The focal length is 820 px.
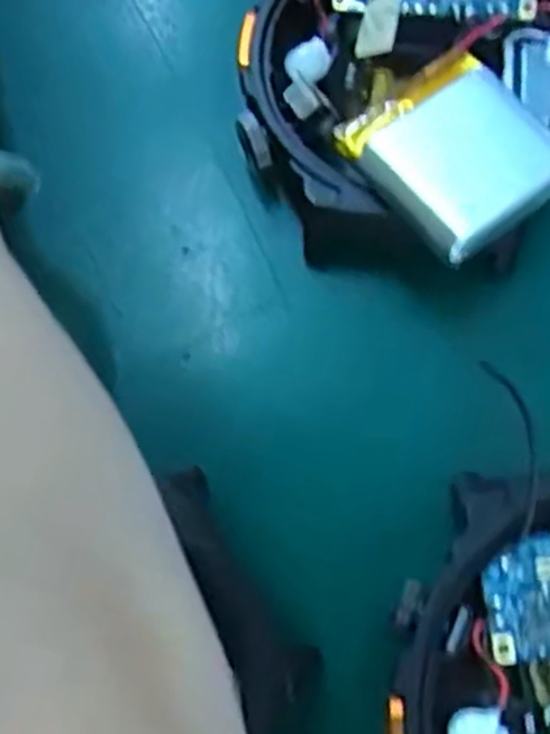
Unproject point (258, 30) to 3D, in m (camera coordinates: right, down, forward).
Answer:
(-0.002, -0.046, 0.110)

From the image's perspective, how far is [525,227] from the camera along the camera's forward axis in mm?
108

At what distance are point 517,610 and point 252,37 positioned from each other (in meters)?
0.079

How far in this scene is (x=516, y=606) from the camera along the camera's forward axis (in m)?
0.089

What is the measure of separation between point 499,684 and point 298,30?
86 mm

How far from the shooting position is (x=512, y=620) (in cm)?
8.9

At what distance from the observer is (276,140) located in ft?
0.345

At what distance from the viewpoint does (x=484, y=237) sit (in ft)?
0.310

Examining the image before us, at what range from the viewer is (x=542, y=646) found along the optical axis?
89mm

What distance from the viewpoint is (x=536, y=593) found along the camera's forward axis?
0.088 m

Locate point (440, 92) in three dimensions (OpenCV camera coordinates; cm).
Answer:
(2.0, -3.4, 9.9)

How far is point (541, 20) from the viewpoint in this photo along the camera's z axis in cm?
11.0

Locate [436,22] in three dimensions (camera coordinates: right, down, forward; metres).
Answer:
(0.022, -0.048, 0.111)

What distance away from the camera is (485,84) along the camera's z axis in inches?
3.86
